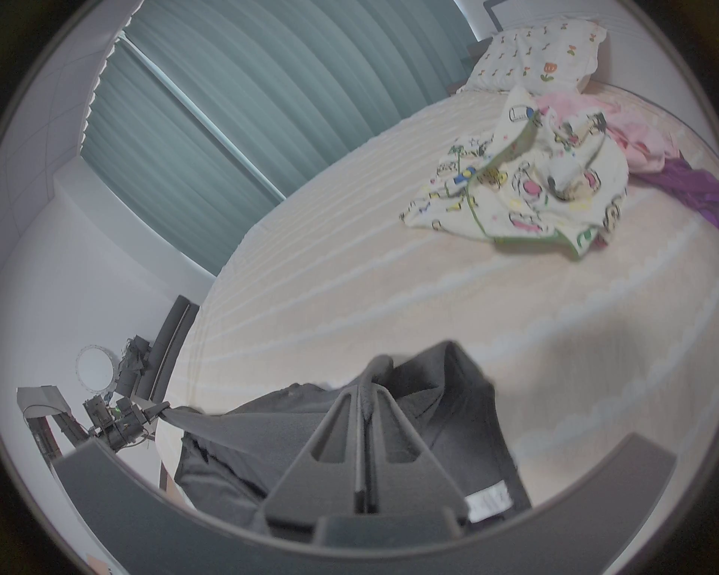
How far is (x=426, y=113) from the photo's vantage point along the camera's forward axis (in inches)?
25.82

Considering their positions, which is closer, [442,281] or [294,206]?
[442,281]

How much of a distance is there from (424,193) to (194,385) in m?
0.730

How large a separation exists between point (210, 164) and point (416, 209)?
5.873ft

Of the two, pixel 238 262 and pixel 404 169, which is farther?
pixel 238 262

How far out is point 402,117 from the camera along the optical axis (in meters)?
0.998

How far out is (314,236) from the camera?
45.3 cm

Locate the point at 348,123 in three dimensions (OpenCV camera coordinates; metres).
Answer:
(-0.066, -1.075, 1.037)

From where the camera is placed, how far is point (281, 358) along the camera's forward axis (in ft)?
0.883

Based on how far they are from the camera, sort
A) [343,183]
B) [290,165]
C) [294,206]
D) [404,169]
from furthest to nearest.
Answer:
[290,165], [294,206], [343,183], [404,169]

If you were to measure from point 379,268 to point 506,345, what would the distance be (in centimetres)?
17.1

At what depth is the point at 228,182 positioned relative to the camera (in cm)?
129.6

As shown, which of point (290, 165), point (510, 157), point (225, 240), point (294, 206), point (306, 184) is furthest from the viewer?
point (225, 240)

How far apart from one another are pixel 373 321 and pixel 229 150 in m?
1.703

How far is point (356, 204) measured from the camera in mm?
428

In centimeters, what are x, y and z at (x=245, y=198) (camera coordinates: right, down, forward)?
(-96.6, -76.1, 142.5)

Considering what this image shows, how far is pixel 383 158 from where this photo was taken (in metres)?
0.532

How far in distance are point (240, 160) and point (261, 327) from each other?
1.506 meters

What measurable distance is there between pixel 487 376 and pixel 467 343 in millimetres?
31

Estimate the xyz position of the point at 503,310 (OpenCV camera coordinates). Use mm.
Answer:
(122, 19, 140)

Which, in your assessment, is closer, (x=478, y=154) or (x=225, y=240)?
(x=478, y=154)

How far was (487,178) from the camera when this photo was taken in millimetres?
176

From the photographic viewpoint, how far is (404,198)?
32.3 cm
